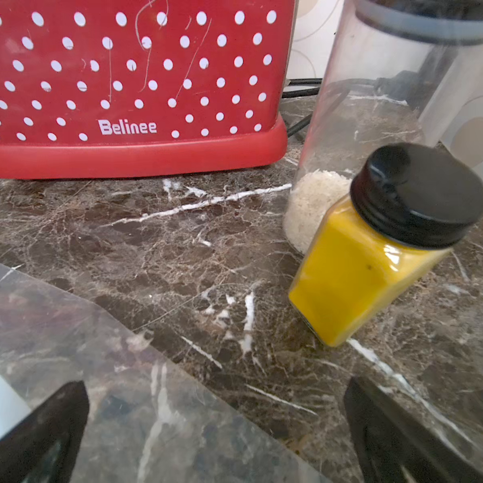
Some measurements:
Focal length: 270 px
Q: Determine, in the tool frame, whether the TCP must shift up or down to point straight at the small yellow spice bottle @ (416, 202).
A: up
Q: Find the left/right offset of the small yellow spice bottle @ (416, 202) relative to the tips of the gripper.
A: right 7 centimetres
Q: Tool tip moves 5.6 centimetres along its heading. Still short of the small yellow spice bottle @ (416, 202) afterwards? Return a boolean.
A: false
